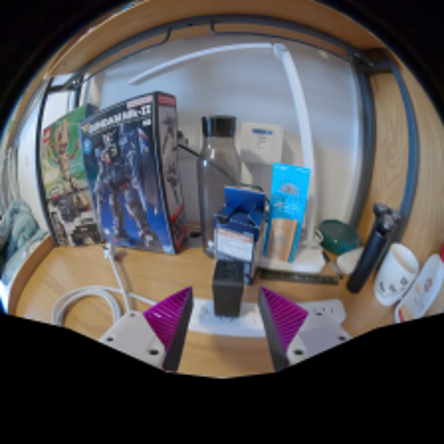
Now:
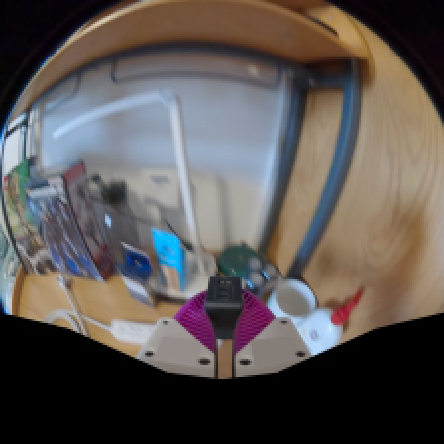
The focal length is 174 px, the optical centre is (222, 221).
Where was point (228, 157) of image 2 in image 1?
[322, 123]
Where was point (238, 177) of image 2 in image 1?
[332, 145]
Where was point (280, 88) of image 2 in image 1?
[348, 70]
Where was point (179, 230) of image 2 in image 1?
hidden
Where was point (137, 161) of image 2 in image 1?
hidden
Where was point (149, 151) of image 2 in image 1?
[244, 109]
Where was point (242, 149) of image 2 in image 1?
[332, 118]
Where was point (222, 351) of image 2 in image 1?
hidden
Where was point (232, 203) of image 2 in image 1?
[327, 172]
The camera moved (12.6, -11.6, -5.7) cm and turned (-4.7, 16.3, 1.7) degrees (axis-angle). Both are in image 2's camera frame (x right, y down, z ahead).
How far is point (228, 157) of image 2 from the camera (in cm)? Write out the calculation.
Match in image 1: (322, 123)
Lens distortion: too large to triangulate
Estimated depth ≈ 41.5 cm
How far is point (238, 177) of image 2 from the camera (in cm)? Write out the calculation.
Match in image 1: (332, 145)
Lens distortion: too large to triangulate
Estimated depth ≈ 44.7 cm
